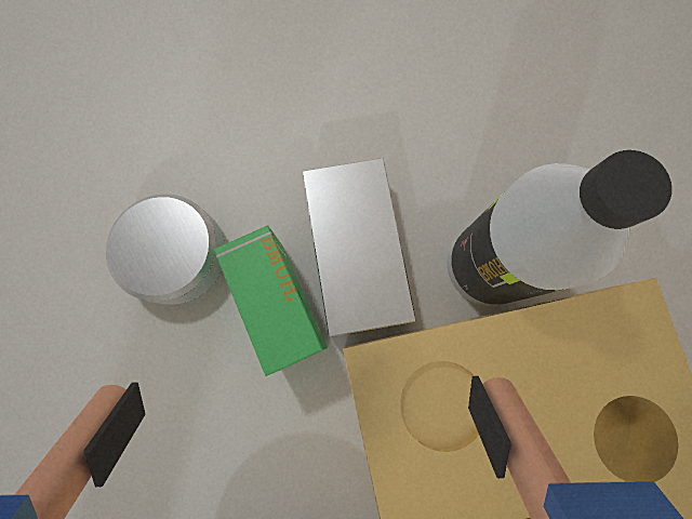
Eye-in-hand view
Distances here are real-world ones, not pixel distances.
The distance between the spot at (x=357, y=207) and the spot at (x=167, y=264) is 15.0 centimetres.
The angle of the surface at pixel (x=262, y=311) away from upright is 90 degrees.
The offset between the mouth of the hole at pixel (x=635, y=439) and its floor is 4.4 centimetres.
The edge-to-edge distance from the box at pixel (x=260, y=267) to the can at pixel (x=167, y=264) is 1.0 centimetres.
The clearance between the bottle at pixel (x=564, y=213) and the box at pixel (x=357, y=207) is 4.0 centimetres.
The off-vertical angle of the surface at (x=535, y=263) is 29 degrees.
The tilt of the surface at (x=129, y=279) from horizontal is 1 degree.
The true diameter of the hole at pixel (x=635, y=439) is 5.0 centimetres.
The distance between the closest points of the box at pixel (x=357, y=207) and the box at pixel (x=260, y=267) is 0.6 centimetres.
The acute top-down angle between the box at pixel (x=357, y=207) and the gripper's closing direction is 81 degrees.
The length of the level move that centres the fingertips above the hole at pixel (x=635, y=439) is 18.9 centimetres.
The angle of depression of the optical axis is 79 degrees.
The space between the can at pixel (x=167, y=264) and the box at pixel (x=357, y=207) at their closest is 7.4 centimetres.
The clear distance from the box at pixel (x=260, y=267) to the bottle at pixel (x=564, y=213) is 11.5 centimetres.
